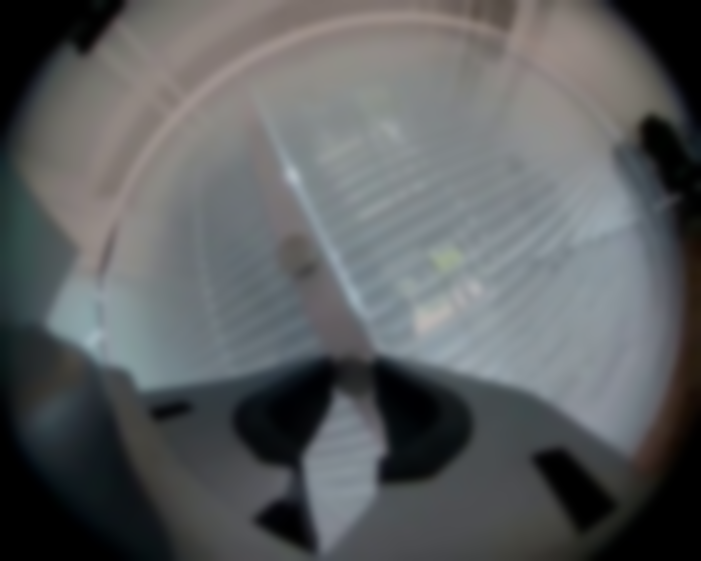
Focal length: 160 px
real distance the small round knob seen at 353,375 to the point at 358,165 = 21 cm.
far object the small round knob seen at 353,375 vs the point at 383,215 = The point at 383,215.
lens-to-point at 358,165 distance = 18 cm.
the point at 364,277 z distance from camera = 16 cm.
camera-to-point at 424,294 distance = 14 cm.
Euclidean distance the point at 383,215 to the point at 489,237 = 11 cm.
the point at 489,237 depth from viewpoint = 14 cm.
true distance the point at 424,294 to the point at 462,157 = 18 cm.
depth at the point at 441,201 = 15 cm.
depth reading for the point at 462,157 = 15 cm.
